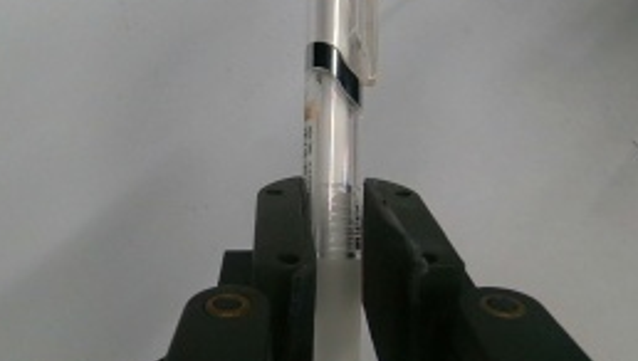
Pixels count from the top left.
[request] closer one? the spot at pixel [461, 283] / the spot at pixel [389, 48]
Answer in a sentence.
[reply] Of the spot at pixel [461, 283] and the spot at pixel [389, 48], nearest the camera position is the spot at pixel [461, 283].
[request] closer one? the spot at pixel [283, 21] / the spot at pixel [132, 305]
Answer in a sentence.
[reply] Of the spot at pixel [283, 21] and the spot at pixel [132, 305], nearest the camera position is the spot at pixel [132, 305].
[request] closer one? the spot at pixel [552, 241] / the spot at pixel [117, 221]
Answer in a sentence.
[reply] Of the spot at pixel [552, 241] and the spot at pixel [117, 221], nearest the camera position is the spot at pixel [117, 221].
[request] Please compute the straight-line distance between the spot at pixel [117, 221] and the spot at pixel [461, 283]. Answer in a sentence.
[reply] As the crow flies, the spot at pixel [117, 221] to the spot at pixel [461, 283] is 4.5 inches.
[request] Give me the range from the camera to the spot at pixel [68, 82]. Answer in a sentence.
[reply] The image puts the spot at pixel [68, 82] at a depth of 6.5 inches.
